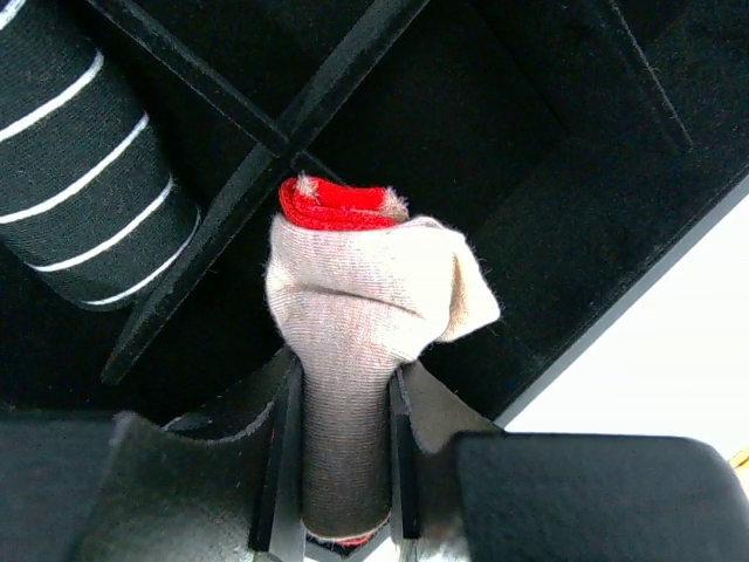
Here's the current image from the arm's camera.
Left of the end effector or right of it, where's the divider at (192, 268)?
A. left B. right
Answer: A.
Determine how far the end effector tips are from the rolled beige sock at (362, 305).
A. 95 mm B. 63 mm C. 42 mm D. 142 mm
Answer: C.
